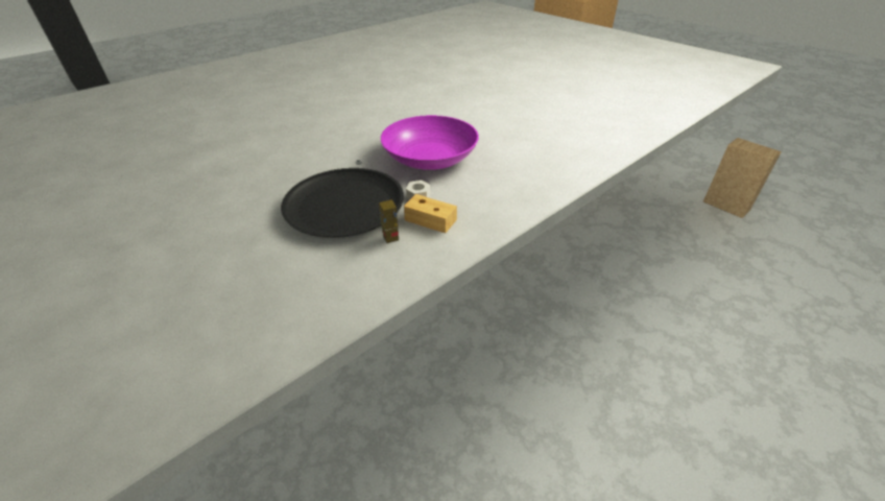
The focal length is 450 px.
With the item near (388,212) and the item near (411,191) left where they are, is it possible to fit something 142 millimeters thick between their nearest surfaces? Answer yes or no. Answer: No
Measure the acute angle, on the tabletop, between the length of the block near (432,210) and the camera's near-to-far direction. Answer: About 62 deg
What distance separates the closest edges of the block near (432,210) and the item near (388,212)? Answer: About 31 millimeters
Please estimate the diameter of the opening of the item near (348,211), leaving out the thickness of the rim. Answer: About 168 millimeters
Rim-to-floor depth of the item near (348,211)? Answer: About 12 millimeters
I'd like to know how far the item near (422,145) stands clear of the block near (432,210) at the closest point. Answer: About 73 millimeters
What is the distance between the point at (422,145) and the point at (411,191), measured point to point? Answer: About 170 millimeters
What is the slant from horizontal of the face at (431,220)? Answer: About 89 deg
